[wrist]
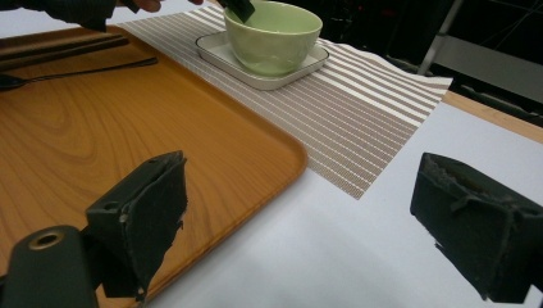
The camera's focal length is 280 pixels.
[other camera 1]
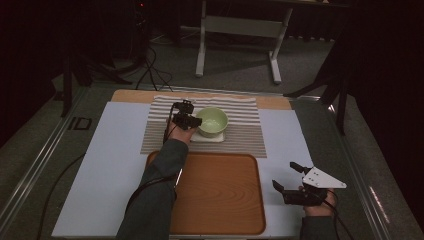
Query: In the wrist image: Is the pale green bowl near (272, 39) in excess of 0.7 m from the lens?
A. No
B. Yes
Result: A. No
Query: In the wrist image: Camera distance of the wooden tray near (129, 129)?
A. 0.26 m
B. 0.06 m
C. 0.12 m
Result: A. 0.26 m
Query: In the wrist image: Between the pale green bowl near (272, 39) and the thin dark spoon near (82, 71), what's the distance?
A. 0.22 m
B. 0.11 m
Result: A. 0.22 m
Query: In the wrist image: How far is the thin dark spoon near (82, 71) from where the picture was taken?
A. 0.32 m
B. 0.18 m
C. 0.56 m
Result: A. 0.32 m
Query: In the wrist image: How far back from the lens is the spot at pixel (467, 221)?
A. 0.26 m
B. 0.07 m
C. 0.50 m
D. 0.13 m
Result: B. 0.07 m
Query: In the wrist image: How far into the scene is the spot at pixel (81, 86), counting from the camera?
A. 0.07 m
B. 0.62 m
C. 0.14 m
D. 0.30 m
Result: D. 0.30 m
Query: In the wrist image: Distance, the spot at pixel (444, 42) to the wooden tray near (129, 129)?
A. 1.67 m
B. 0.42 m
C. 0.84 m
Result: A. 1.67 m
